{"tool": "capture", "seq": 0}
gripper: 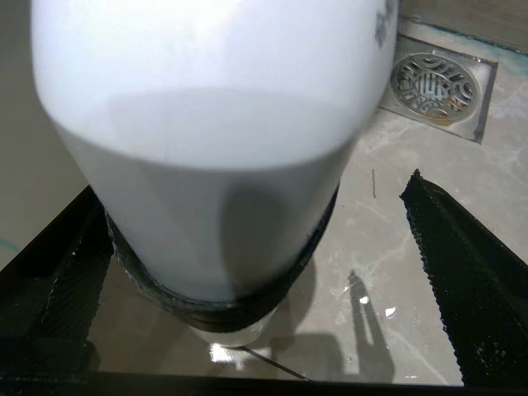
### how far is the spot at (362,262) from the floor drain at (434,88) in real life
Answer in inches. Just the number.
7.4

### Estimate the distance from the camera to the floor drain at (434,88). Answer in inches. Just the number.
13.5

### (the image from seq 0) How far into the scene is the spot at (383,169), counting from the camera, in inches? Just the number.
11.9

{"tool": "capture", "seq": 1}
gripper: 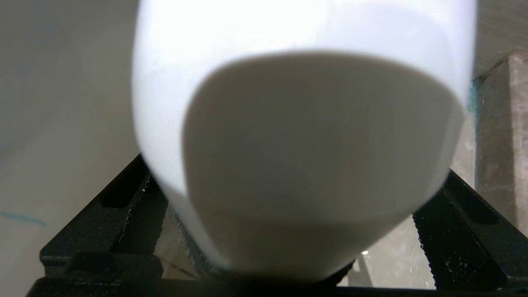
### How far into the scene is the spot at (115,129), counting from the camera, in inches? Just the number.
8.4

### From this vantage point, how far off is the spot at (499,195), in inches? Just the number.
9.8

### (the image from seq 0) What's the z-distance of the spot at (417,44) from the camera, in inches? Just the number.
14.3

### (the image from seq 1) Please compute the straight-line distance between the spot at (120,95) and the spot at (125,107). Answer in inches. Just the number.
0.4

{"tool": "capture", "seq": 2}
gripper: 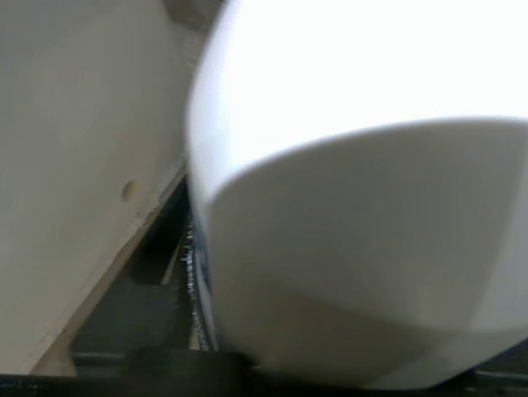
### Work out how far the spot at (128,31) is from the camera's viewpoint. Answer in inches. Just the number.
8.6

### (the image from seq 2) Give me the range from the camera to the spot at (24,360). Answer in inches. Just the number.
8.8

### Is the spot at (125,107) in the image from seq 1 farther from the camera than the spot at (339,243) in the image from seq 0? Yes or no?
no

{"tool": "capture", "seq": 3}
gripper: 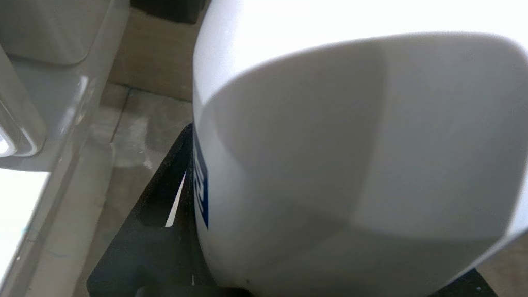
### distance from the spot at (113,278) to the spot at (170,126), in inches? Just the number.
28.0

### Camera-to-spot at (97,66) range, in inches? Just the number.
11.8

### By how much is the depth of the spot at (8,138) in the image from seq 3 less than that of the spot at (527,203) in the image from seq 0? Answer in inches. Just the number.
4.0

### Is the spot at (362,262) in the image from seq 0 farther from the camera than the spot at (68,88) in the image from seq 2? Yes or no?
yes

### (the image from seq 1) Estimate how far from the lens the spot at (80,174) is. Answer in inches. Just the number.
7.7

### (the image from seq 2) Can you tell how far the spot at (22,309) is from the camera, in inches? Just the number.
8.3

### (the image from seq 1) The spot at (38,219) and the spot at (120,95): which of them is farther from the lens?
spot at (120,95)

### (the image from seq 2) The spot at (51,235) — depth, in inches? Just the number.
8.4

